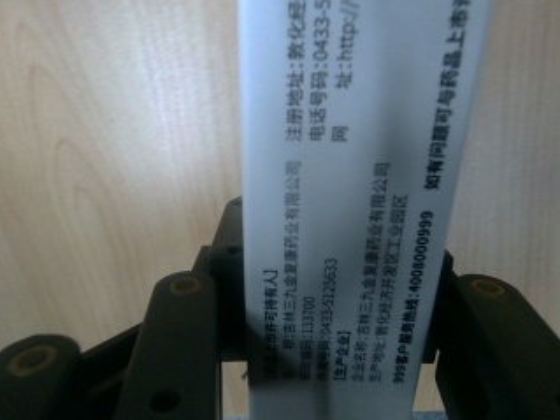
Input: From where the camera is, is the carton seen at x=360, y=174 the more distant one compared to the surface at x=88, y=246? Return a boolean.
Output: false
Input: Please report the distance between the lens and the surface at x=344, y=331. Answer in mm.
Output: 73 millimeters
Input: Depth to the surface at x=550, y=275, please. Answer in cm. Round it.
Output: 17 centimeters
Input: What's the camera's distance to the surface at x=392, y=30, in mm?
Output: 53 millimeters
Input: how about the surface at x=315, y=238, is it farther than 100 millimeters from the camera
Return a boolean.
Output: false
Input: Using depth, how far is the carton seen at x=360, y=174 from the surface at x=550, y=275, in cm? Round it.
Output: 15 centimeters
